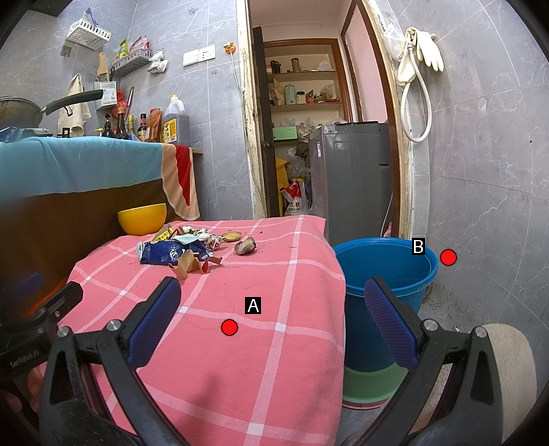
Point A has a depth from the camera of 7 inches.
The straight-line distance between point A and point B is 37 inches.
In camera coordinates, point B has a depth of 27 inches.
